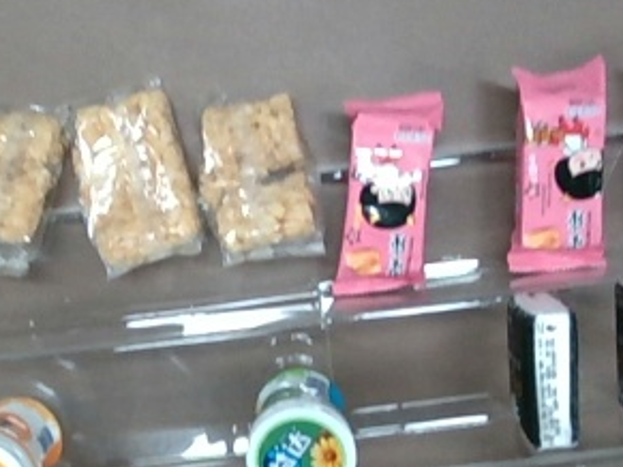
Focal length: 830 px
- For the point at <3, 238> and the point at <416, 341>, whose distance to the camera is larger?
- The point at <416, 341>
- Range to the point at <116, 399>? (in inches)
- 22.2 in
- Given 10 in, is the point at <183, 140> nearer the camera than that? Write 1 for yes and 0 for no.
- 0
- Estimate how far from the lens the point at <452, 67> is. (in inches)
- 22.2 in
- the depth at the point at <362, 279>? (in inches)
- 20.4 in
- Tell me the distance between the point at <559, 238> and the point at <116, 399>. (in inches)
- 12.2 in
